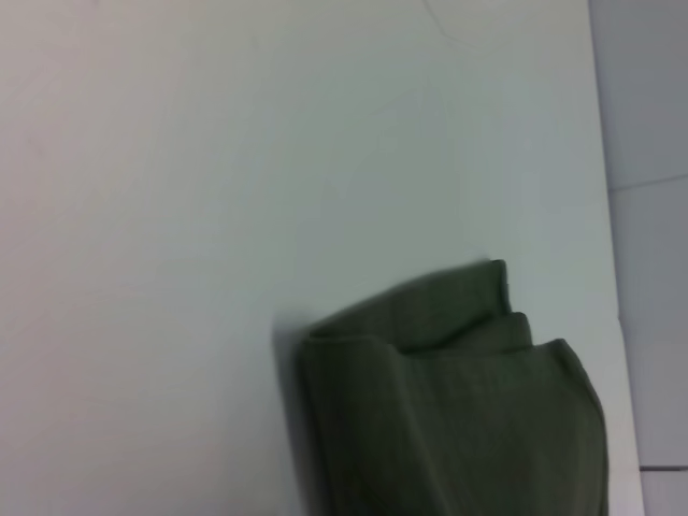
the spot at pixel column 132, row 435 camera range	15 centimetres
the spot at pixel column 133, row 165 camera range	16 centimetres
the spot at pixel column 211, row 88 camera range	20 centimetres
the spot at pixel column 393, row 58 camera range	33 centimetres
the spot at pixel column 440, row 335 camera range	31 centimetres
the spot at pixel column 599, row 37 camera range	99 centimetres
